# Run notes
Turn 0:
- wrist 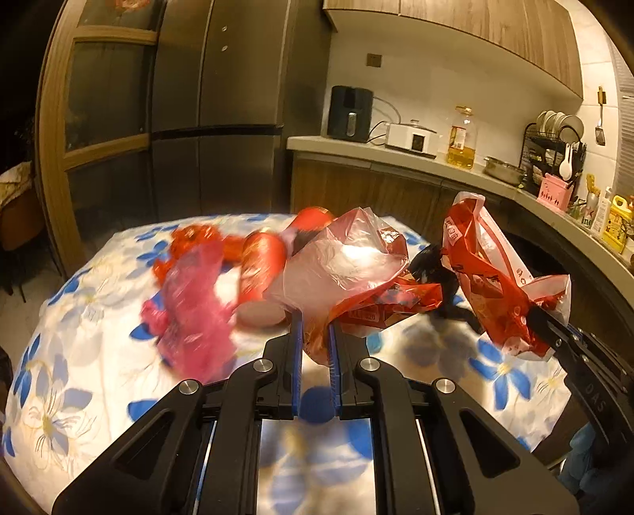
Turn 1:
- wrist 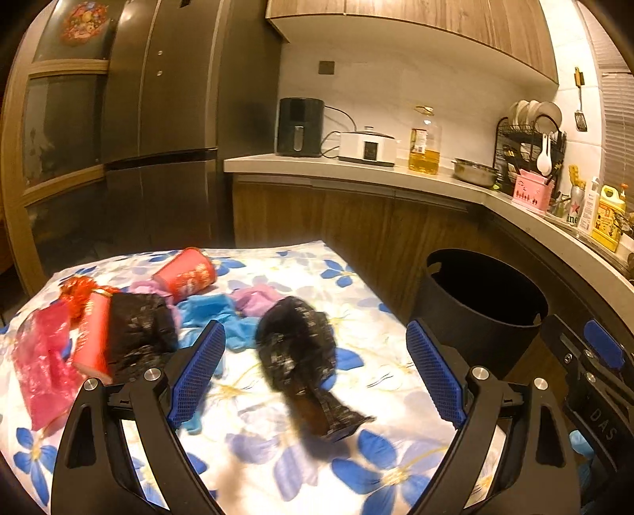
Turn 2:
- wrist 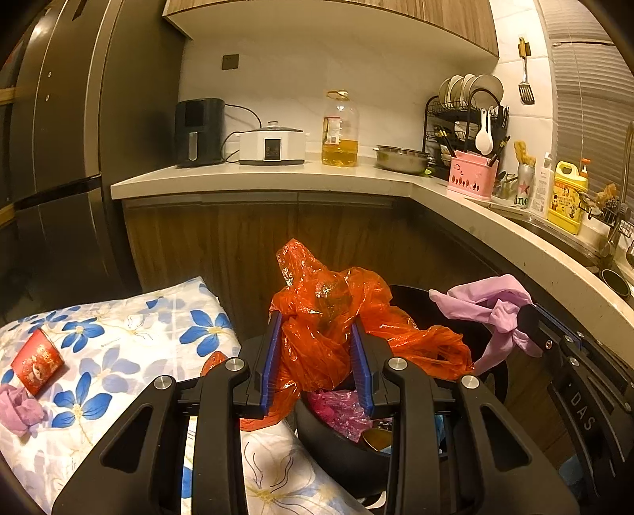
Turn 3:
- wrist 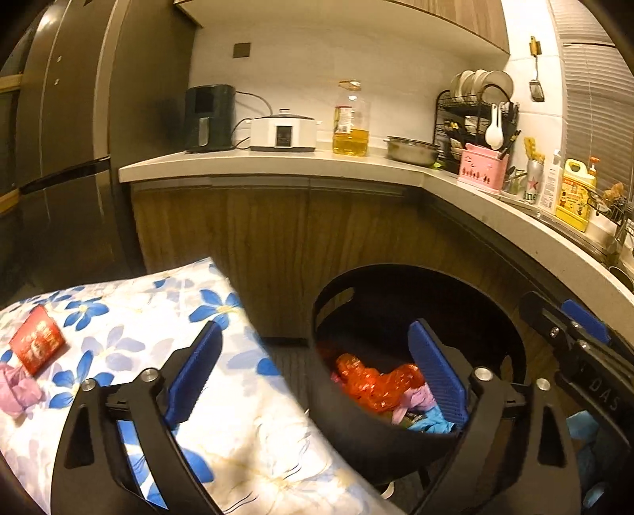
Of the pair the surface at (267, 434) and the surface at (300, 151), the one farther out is the surface at (300, 151).
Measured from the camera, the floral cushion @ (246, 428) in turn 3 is 7 inches away.
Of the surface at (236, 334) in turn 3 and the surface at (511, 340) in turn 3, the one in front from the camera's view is the surface at (511, 340) in turn 3.
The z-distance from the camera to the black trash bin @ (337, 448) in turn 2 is 5 inches.
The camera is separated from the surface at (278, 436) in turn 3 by 7 inches.
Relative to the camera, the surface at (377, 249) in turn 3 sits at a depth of 31 inches.
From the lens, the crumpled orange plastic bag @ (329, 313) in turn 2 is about 4 inches away.
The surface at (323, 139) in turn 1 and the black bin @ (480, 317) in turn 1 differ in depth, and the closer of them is the black bin @ (480, 317) in turn 1.
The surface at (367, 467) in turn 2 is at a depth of 5 inches.
